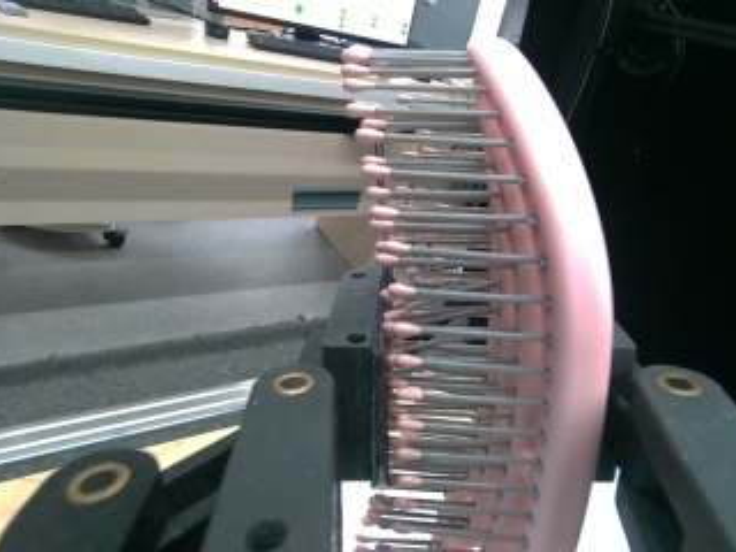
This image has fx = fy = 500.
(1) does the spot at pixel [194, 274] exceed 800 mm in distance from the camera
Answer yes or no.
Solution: yes
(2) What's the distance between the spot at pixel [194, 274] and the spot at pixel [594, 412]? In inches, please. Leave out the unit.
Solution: 68.4
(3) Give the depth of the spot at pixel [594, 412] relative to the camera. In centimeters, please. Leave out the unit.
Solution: 7.2
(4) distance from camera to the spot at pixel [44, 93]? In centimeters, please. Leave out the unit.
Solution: 78.4
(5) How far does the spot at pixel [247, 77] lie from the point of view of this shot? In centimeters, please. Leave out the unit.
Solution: 116.8
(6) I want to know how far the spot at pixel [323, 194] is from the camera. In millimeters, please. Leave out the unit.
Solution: 1486
